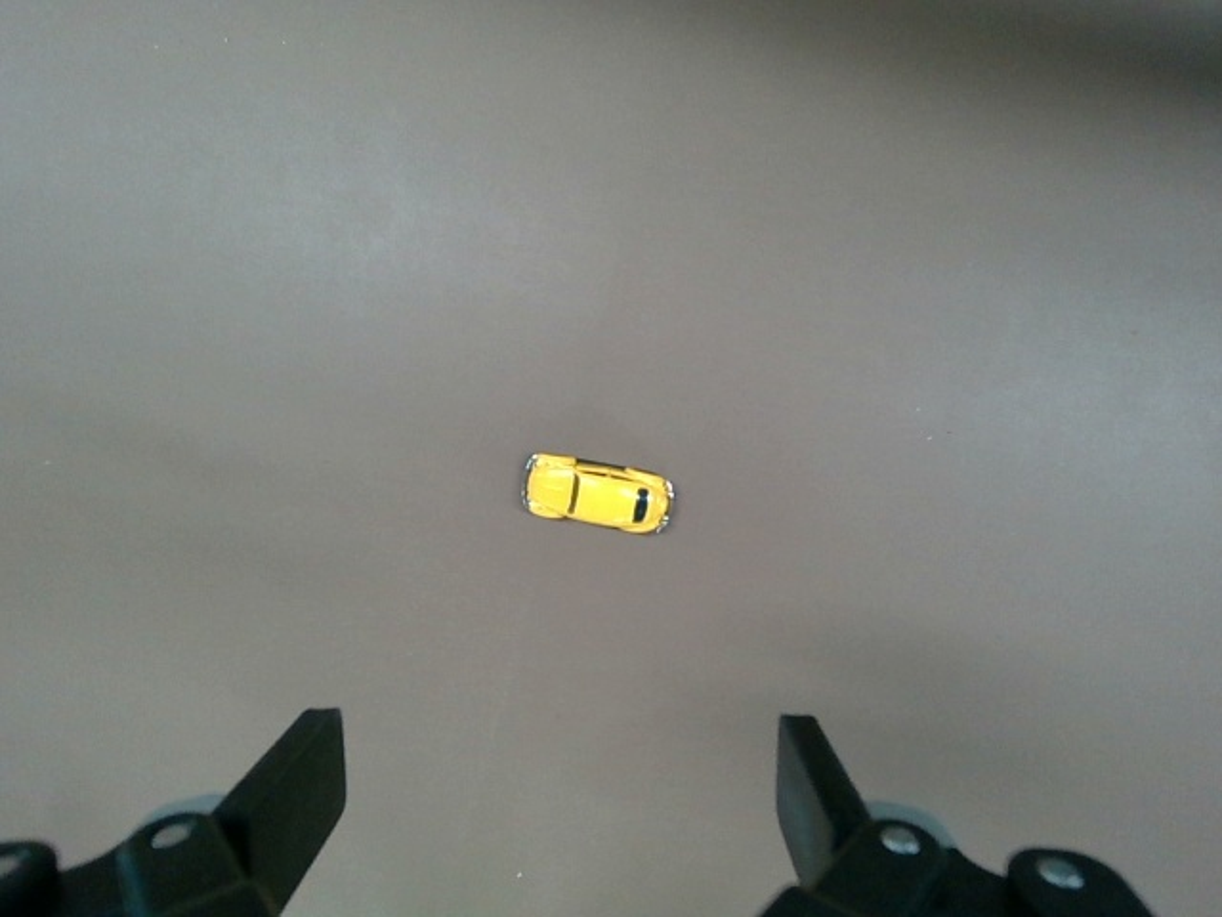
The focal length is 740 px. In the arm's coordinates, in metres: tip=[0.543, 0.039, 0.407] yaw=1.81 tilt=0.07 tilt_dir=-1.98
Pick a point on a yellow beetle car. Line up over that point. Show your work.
Yellow beetle car: pixel (621, 497)
Spot straight below the gripper: (626, 506)
Error right in the picture ≈ -0.004 m
Error up in the picture ≈ 0.006 m
Picture right, in the arm's axes = (cos(yaw), sin(yaw)) = (cos(1.81), sin(1.81)) = (-0.237, 0.972)
Picture up, in the arm's axes = (-sin(yaw), cos(yaw)) = (-0.972, -0.237)
Move = error right × picture right + error up × picture up = -0.004 × (-0.237, 0.972) + 0.006 × (-0.972, -0.237) = (-0.005, -0.005) m
Target = tip + move = (0.543, 0.039) + (-0.005, -0.005) = (0.538, 0.034) m
Distance to move = √((-0.005)² + (-0.005)²) = 0.007 m
Lined up to begin with (within 0.02 m)? 0.007 < 0.02, so yes
